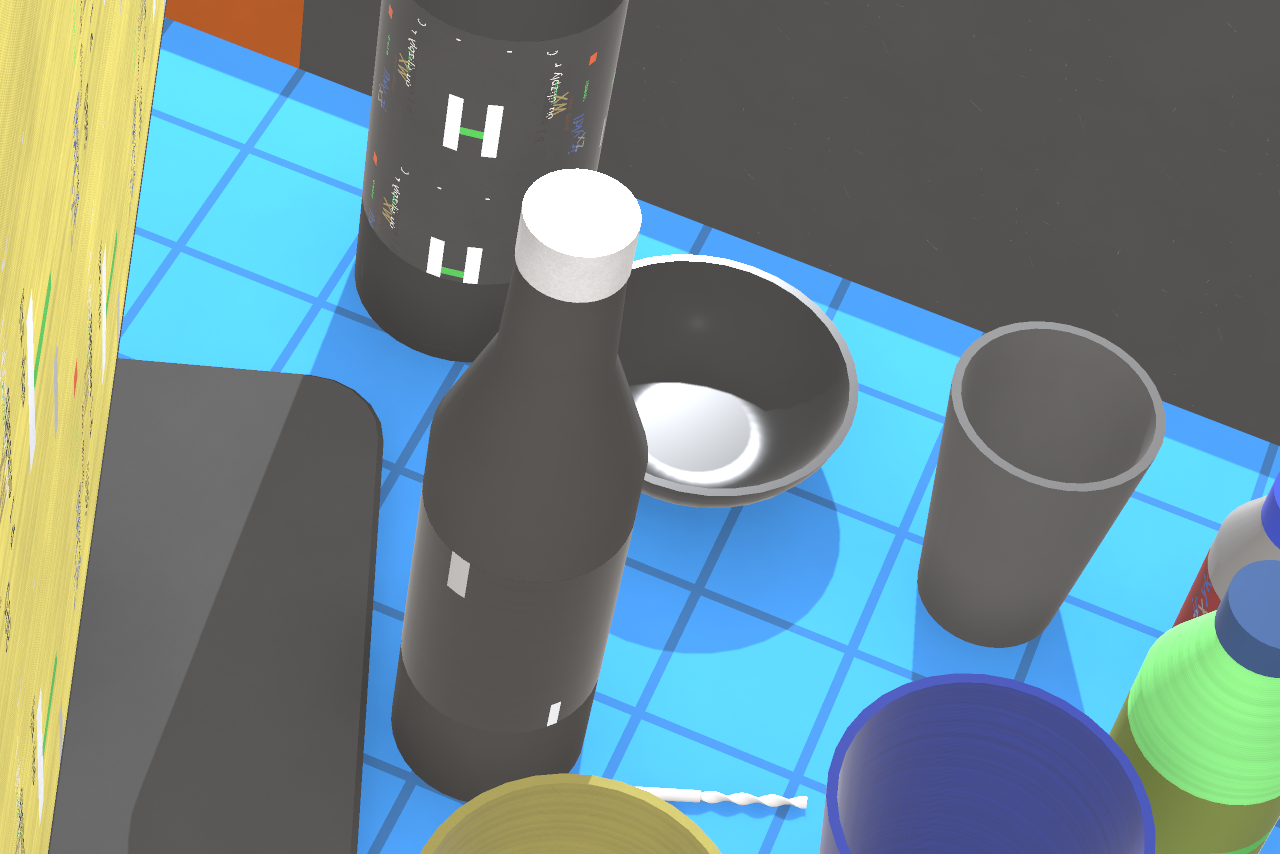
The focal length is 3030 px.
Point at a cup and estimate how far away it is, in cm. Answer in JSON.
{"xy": [1015, 518], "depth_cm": 91.4}
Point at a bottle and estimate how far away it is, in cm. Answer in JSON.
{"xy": [526, 508], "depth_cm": 80.4}
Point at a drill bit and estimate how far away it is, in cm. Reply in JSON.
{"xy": [721, 797], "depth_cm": 92.4}
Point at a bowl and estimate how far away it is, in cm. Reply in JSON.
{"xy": [731, 380], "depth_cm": 102.8}
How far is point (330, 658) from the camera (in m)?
0.93
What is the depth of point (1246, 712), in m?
0.83
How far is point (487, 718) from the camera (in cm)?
87.8
